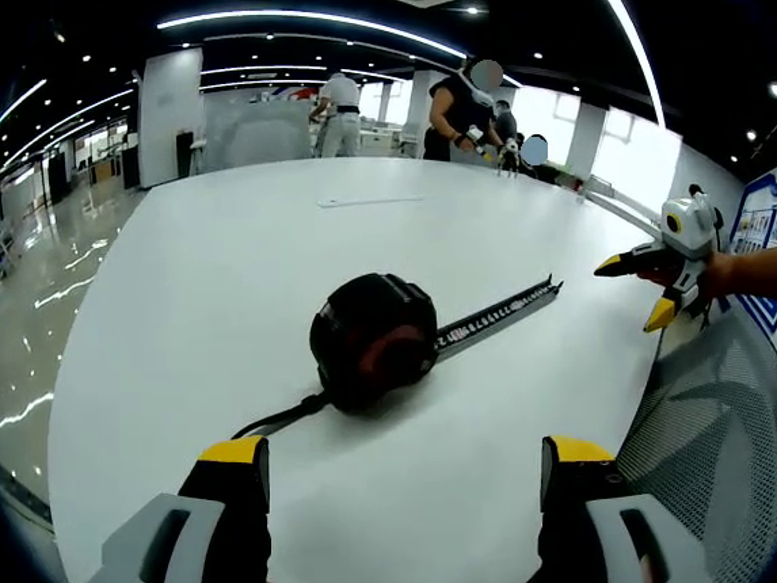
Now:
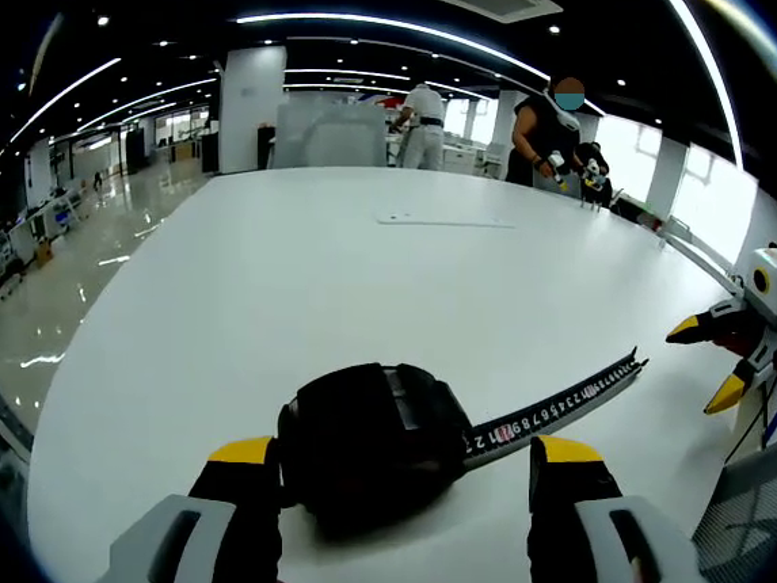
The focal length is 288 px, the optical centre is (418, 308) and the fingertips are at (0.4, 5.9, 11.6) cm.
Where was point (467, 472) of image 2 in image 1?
[436, 364]
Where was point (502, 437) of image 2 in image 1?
[456, 337]
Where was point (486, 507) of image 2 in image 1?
[456, 393]
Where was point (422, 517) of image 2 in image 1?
[412, 399]
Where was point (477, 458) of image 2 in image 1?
[442, 354]
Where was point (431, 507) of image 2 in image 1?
[415, 389]
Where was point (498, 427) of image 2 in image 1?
[452, 330]
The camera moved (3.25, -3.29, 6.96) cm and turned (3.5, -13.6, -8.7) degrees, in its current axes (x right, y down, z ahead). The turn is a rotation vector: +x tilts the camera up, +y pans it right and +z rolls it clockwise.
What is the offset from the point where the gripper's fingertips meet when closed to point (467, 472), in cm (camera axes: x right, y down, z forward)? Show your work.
Match in image 1: (436, 364)
Lens distortion: too large to triangulate
Depth by eye ≈ 15.5 cm
Right of the camera ≈ 3.0 cm
Down from the camera ≈ 10.1 cm
From the fingertips = (right, down, depth) - fingertips = (3.0, 10.1, 15.5) - (0.4, 5.9, 11.6) = (2.6, 4.2, 3.9) cm
Between the fingers? no
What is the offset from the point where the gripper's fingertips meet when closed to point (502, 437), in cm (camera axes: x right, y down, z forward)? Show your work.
Match in image 1: (456, 337)
Lens distortion: too large to triangulate
Depth by eye ≈ 17.1 cm
Right of the camera ≈ 5.6 cm
Down from the camera ≈ 8.5 cm
From the fingertips = (right, down, depth) - fingertips = (5.6, 8.5, 17.1) - (0.4, 5.9, 11.6) = (5.2, 2.6, 5.5) cm
Between the fingers? no
